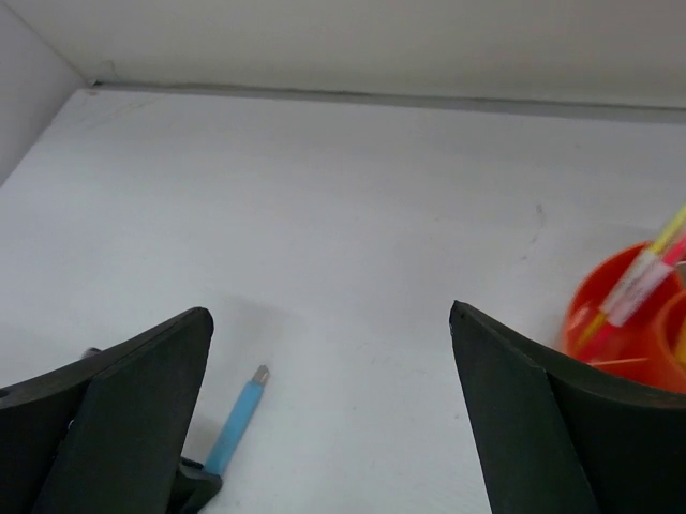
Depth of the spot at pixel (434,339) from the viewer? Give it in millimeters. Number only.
376
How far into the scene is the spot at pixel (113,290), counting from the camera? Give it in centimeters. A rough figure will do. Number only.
52
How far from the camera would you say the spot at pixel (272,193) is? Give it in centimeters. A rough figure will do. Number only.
51
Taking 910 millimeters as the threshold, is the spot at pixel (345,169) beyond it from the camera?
no
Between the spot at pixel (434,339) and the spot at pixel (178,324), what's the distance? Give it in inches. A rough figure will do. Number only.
11
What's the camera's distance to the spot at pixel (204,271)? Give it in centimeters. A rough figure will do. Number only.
49
